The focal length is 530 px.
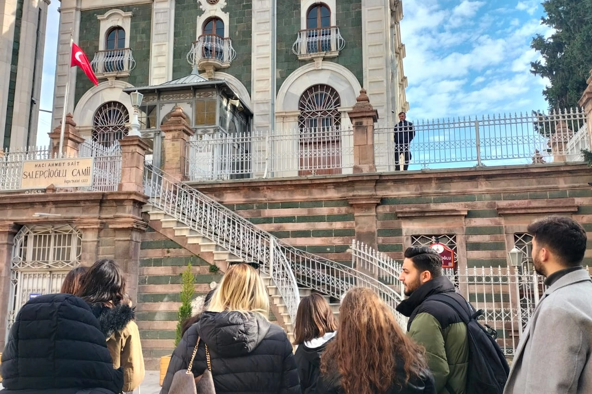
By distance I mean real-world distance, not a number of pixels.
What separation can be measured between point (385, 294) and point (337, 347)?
25.4 feet

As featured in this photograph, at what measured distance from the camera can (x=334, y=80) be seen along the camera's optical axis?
19.9 metres

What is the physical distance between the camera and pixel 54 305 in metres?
3.03

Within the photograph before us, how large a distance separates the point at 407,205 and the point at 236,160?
187 inches

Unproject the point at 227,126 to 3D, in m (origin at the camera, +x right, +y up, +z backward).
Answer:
(-2.41, 2.48, -18.42)

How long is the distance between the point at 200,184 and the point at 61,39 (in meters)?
13.2

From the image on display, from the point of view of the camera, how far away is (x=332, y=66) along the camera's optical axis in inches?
785

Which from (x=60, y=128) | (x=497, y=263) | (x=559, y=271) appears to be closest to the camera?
(x=559, y=271)

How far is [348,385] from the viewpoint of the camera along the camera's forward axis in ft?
9.61

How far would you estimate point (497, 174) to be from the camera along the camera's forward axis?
40.3 feet

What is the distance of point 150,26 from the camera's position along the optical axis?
21922mm

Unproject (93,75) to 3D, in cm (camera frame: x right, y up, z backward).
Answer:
(-707, 422, -1831)

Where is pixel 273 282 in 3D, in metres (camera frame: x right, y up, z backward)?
(-0.49, -1.82, -11.18)

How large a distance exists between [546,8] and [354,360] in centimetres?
2763

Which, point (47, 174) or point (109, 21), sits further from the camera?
point (109, 21)

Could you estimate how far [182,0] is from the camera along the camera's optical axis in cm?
2180

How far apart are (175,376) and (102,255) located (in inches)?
425

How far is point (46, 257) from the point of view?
13.3 m

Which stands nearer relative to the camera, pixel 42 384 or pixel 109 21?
pixel 42 384

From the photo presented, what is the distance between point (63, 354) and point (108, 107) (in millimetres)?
20531

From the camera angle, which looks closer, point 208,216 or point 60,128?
point 208,216

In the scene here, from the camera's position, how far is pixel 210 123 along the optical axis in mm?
17734

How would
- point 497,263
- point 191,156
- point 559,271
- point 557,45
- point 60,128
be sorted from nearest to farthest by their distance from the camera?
1. point 559,271
2. point 497,263
3. point 191,156
4. point 60,128
5. point 557,45
